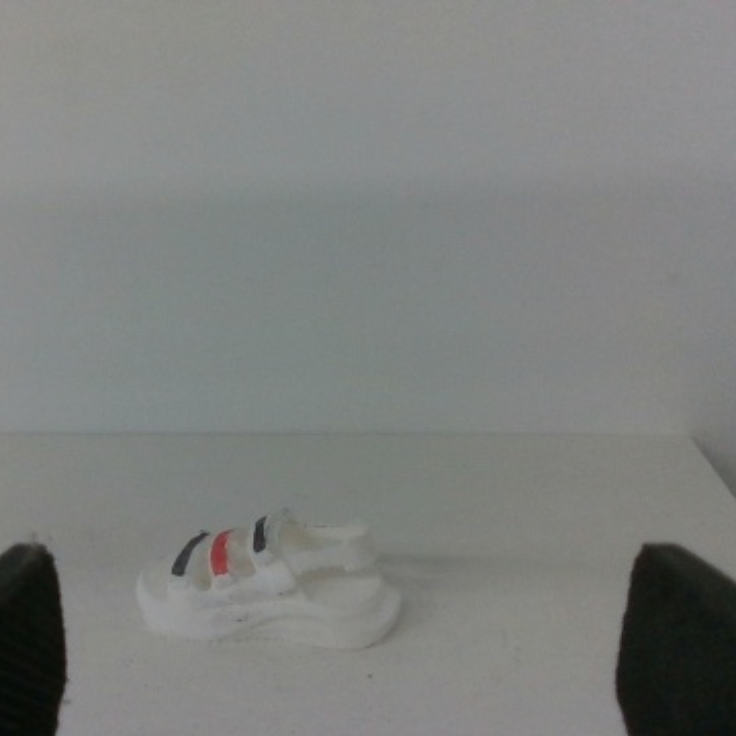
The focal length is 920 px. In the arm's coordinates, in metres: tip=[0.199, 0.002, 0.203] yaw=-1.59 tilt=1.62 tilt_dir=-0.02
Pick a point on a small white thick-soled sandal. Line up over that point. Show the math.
Small white thick-soled sandal: pixel (266, 583)
Where the gripper would land: below the picture
Error right in the picture ≈ -0.024 m
Error up in the picture ≈ 0.278 m
Picture right, in the arm's axes = (cos(yaw), sin(yaw)) = (cos(-1.59), sin(-1.59)) = (-0.019, -1.000)
Picture up, in the arm's axes = (-sin(yaw), cos(yaw)) = (1.000, -0.019)
Move = error right * picture right + error up * picture up = -0.024 * (-0.019, -1.000) + 0.278 * (1.000, -0.019) = (0.278, 0.019) m
Target = tip + move = (0.199, 0.002) + (0.278, 0.019) = (0.477, 0.021) m
Distance to move = sqrt(0.278^2 + 0.019^2) = 0.279 m
Lined up already (within 0.02 m)? 0.279 >= 0.02, so no
